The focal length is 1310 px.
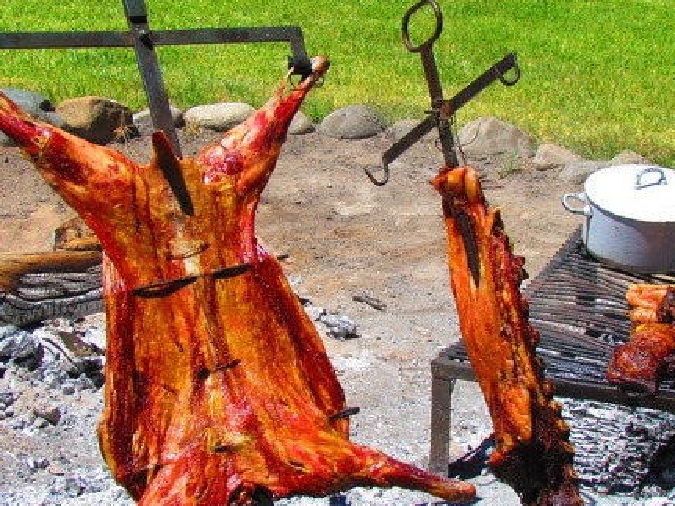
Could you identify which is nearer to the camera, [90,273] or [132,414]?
[132,414]

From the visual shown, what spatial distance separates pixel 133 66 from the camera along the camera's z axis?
10352 millimetres

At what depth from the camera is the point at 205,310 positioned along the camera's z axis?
3.88m

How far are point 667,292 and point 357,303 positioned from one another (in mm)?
1949

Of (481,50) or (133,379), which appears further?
(481,50)

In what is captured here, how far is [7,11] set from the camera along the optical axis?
11.9 meters

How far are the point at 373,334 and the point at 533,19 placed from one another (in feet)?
22.4

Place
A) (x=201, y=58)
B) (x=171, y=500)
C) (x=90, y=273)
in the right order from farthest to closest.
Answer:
(x=201, y=58), (x=90, y=273), (x=171, y=500)

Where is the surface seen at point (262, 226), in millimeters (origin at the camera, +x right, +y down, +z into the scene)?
(-447, -158, 7813)

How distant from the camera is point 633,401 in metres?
4.74

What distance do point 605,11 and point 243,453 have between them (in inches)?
399

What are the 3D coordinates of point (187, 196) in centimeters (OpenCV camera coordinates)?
(-44, -17, 389)

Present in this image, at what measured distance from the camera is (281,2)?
42.8ft

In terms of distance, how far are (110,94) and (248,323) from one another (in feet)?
18.6

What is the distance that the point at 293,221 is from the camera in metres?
7.91

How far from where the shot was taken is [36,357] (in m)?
5.99

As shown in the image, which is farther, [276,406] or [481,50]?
[481,50]

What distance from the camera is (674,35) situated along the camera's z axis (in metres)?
12.2

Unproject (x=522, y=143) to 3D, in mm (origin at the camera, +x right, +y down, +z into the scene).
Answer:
(1253, -743, 8889)

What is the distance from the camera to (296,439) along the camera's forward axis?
382 cm

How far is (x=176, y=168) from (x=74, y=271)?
2.93 meters

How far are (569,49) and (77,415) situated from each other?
709cm

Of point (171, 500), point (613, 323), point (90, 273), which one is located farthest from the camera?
point (90, 273)
